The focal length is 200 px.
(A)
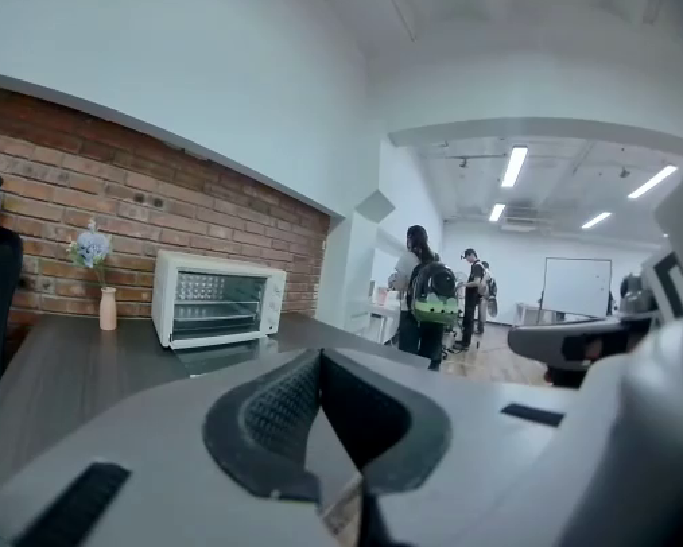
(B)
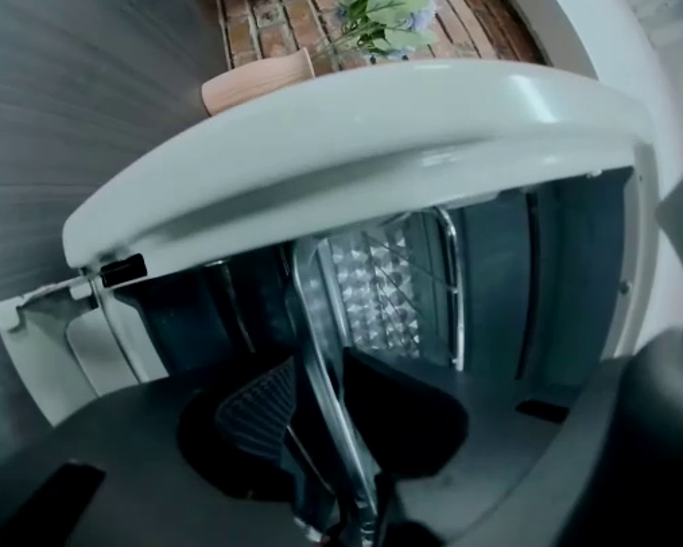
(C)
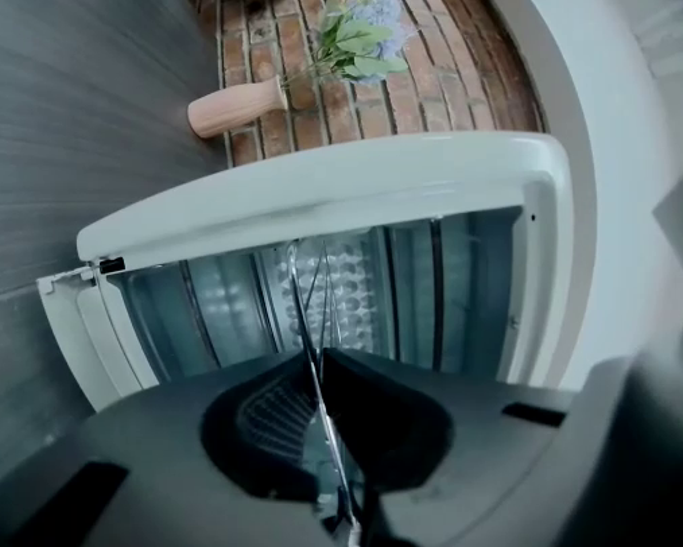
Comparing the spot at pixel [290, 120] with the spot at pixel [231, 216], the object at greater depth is the spot at pixel [290, 120].
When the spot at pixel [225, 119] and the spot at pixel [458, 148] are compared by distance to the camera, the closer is the spot at pixel [458, 148].
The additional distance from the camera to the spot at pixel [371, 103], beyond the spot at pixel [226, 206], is 0.23 m.
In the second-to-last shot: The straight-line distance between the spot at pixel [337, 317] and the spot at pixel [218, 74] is 0.40 m.
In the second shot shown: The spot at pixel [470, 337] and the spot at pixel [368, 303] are 0.15 m apart.
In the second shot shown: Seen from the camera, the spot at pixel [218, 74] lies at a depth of 0.18 m.
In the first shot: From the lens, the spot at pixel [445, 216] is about 5.15 m away.
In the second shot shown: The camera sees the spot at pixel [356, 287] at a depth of 0.29 m.
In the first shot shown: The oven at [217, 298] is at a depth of 0.79 m.
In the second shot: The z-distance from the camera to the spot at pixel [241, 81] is 0.15 m.
